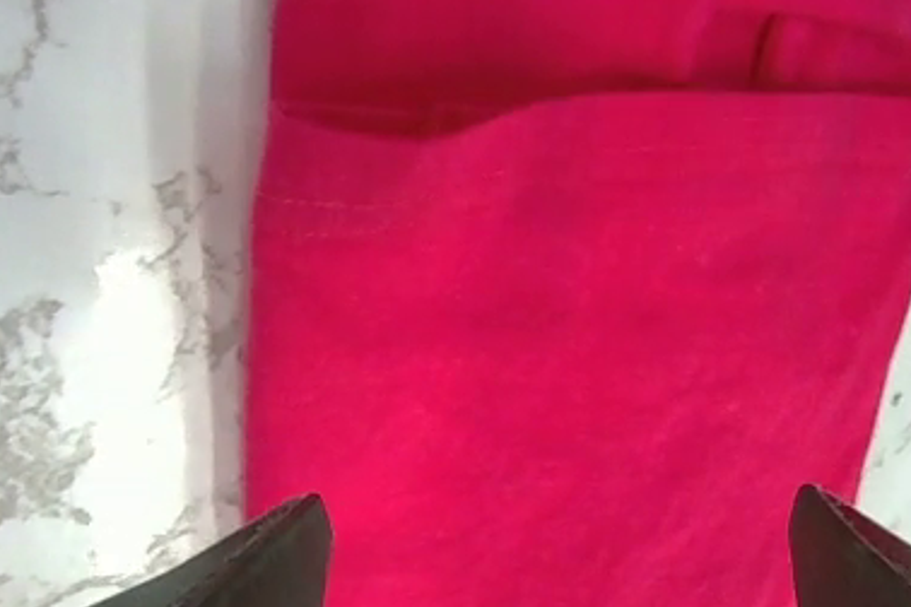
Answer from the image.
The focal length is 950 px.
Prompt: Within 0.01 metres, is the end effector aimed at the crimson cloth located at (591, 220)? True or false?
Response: False

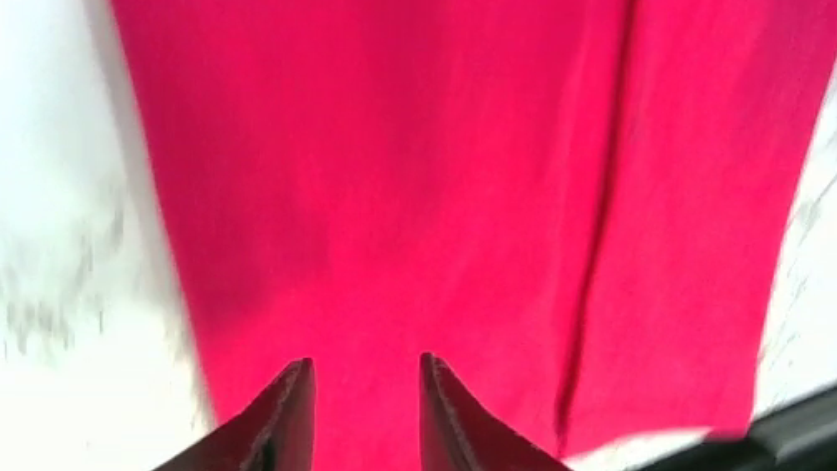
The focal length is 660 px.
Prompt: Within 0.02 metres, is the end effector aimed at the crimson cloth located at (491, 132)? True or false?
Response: False

